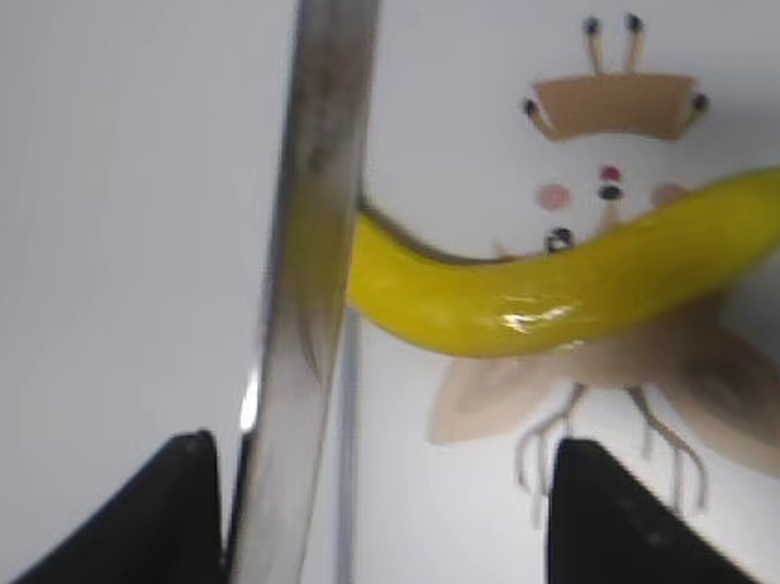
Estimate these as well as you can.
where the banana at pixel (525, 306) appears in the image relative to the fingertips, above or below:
Above.
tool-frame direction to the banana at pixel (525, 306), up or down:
Down.
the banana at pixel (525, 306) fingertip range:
8.1 inches.
